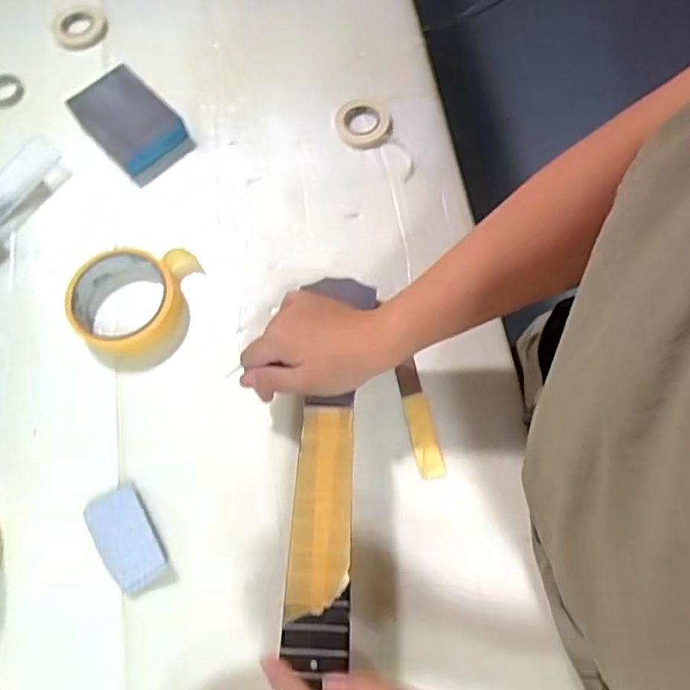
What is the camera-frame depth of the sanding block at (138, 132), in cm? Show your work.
Opposite edges: (93, 82), (173, 165)
Actual size across the view ≈ 10.9 cm
Size in pixels = √((173 - 93)² + (165 - 82)²) = 115 px
Focal length ≈ 570 px
Distance from the camera = focal length × actual size / size in pixels = 570 × 10.9 / 115 = 54.0 cm
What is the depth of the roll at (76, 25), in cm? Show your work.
Opposite edges: (52, 28), (108, 28)
Actual size across the view ≈ 5.9 cm
Size in pixels = 108 - 52 = 56 px
Distance from the camera = focal length × actual size / size in pixels = 570 × 5.9 / 56 = 60.1 cm
